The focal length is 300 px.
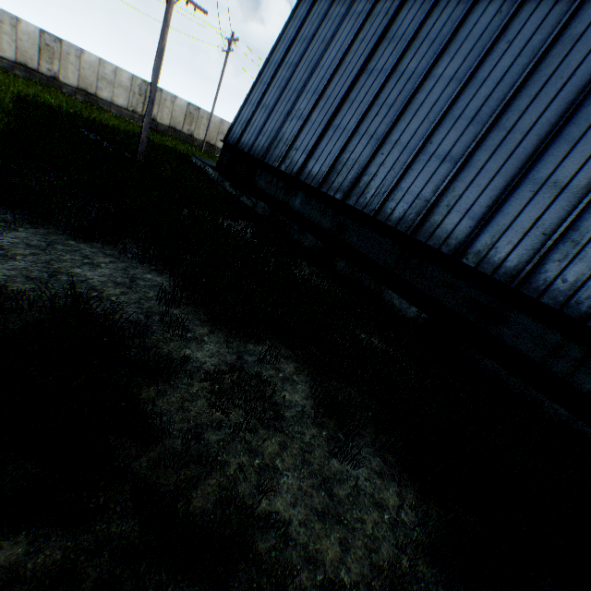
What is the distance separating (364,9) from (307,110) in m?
4.28

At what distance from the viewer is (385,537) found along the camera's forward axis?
2766mm

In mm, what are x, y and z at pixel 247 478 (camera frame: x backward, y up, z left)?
(-2686, -1666, 441)

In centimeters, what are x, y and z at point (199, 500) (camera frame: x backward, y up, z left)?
(-241, -167, 79)

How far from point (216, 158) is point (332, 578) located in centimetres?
3118

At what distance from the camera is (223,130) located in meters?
32.3

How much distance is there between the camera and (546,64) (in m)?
7.28

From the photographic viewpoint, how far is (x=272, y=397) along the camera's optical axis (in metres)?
3.77

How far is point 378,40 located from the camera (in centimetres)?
1086

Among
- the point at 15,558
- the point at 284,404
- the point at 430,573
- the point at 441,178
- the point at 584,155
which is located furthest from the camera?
the point at 441,178

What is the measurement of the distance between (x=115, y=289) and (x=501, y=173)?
884cm

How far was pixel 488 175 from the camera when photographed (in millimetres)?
7508

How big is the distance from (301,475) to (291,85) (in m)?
15.9

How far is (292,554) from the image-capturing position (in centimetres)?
234

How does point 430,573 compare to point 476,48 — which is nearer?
point 430,573

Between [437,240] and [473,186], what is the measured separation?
161 centimetres

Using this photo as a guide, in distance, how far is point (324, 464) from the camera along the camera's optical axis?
3.20 metres

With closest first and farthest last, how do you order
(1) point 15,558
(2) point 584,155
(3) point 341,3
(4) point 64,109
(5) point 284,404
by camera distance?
(1) point 15,558 → (5) point 284,404 → (2) point 584,155 → (3) point 341,3 → (4) point 64,109

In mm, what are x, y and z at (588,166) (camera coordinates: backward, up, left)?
(-6305, 2748, -6255)

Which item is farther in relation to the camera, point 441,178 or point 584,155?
point 441,178

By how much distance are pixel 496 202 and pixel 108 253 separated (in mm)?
8525

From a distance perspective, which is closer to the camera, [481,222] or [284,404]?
[284,404]

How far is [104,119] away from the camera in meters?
17.8
